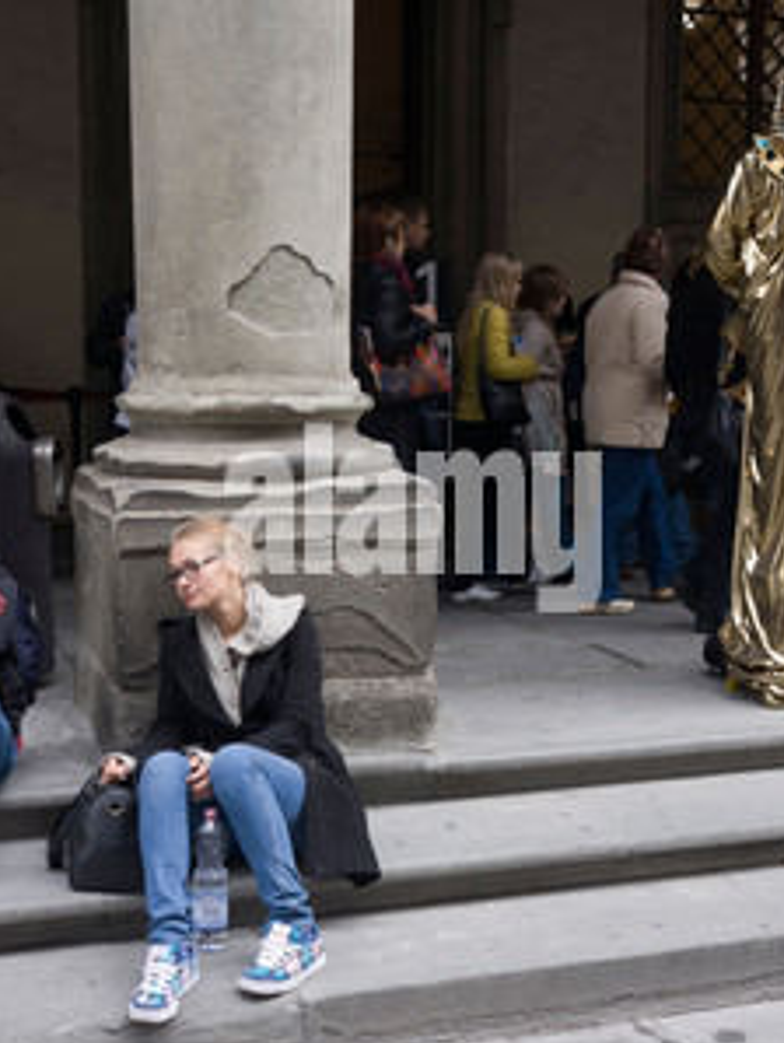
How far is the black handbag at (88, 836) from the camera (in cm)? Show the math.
Edge pixels: (96, 776), (96, 894)
Physical size ≈ 30.1 cm
Size in pixels = 894 − 776 = 118 px
Focal length ≈ 1730 px
Distance = focal length × physical size / size in pixels = 1730 × 30.1 / 118 = 441.3 cm
